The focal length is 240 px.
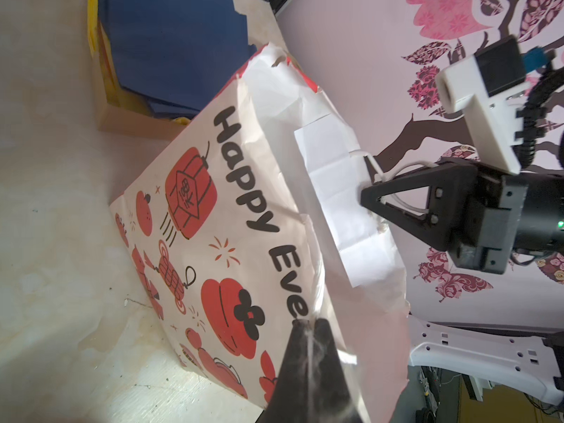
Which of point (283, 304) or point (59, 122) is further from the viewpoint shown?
point (59, 122)

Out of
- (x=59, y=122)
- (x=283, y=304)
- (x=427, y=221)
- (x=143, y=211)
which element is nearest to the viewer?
(x=283, y=304)

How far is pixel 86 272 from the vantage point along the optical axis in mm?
276

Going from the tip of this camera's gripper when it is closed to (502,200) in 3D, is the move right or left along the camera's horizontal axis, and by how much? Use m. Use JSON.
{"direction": "right", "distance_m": 0.133}

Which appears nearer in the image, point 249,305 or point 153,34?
point 249,305

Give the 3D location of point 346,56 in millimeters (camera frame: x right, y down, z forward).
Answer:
(172, -383, 594)

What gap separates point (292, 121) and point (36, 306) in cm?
28.4

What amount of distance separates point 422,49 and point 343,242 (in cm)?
52.0

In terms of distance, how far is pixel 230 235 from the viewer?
14.3cm

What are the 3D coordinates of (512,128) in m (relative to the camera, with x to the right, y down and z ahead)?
(0.162, -0.055, 0.147)

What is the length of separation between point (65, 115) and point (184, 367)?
30.6cm

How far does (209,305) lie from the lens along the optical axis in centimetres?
17.6

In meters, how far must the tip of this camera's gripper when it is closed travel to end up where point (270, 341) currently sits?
0.05

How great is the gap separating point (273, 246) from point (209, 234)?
54 millimetres

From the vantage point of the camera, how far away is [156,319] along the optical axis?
1.009ft

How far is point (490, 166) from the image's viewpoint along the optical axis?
6.47 inches

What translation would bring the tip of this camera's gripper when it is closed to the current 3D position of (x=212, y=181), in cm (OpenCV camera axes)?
(-5.1, -6.4, 5.1)

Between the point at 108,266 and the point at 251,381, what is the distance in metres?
0.22

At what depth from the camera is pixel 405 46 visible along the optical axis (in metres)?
0.51

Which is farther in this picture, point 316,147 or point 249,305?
point 316,147

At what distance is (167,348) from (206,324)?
16.5cm

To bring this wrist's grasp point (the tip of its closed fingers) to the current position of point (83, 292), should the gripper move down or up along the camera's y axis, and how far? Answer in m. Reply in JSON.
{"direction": "down", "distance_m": 0.030}

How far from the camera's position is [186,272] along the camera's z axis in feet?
0.61

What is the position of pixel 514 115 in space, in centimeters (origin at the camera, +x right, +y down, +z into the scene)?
(16.2, -6.2, 14.4)

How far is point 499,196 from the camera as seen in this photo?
5.49 inches

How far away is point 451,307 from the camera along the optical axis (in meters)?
0.64

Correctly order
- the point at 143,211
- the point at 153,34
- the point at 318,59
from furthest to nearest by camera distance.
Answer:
the point at 318,59 > the point at 153,34 > the point at 143,211
